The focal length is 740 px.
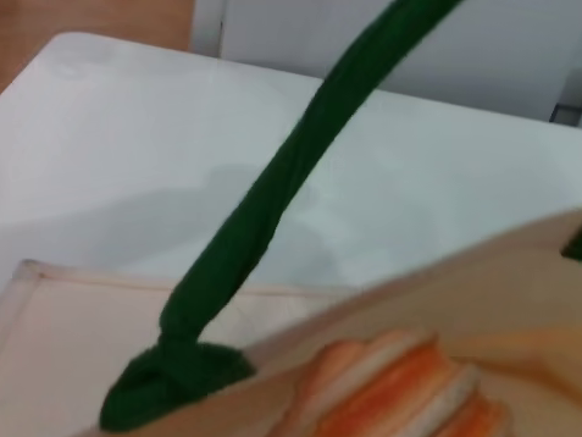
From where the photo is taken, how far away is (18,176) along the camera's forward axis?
52.0 cm

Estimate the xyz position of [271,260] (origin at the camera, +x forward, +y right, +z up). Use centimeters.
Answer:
(49.0, -1.3, -2.8)

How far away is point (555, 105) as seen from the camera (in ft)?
2.840

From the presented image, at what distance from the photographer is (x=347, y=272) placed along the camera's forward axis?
491mm

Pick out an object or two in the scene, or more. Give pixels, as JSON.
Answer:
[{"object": "green handle", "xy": [300, 171]}, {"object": "bread", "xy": [410, 427]}]

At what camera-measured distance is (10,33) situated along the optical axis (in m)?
2.636

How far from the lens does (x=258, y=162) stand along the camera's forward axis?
0.593m

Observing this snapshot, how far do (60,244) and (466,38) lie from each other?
51.0 centimetres

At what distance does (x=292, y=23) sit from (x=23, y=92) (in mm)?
276

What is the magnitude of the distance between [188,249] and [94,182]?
98 mm

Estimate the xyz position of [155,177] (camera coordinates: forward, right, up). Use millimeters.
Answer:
(551, -99, 30)

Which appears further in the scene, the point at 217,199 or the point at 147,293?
the point at 217,199

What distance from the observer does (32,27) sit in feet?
8.886

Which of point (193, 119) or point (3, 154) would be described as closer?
point (3, 154)

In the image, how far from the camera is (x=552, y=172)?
2.210 ft

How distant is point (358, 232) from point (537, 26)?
40.0 cm

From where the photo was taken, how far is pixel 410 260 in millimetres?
516

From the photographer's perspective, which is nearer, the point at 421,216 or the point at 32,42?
the point at 421,216
